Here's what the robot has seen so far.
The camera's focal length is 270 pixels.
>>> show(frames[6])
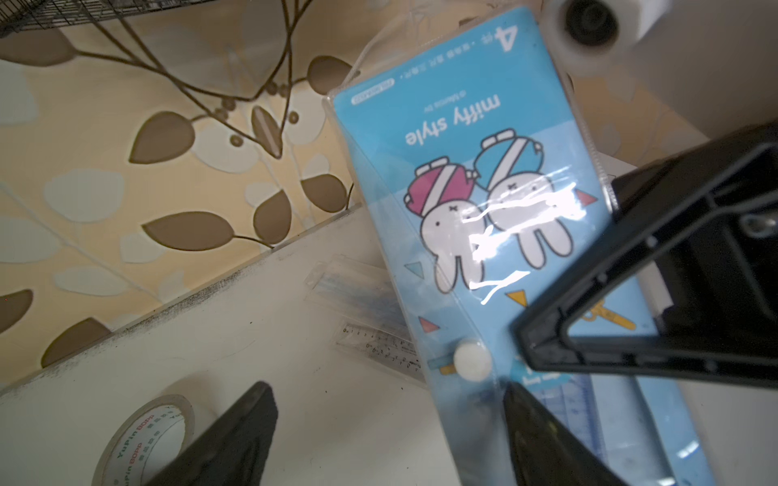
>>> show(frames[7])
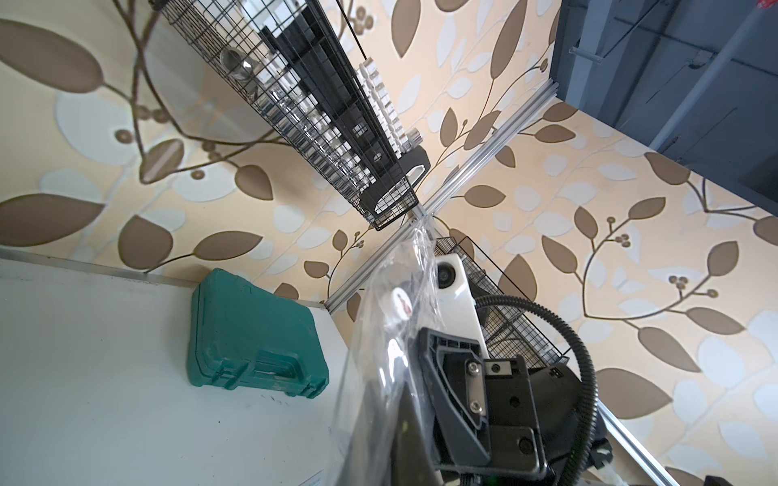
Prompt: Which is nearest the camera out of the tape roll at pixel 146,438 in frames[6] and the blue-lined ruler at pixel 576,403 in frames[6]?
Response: The nearer to the camera, of the tape roll at pixel 146,438 in frames[6] and the blue-lined ruler at pixel 576,403 in frames[6], is the blue-lined ruler.

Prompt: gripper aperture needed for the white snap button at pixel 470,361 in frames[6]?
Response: The breadth of the white snap button at pixel 470,361 in frames[6] is about 0.5 in.

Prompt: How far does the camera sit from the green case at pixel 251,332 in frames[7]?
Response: Measured from the camera, the green case at pixel 251,332 in frames[7] is 17.6 in away.

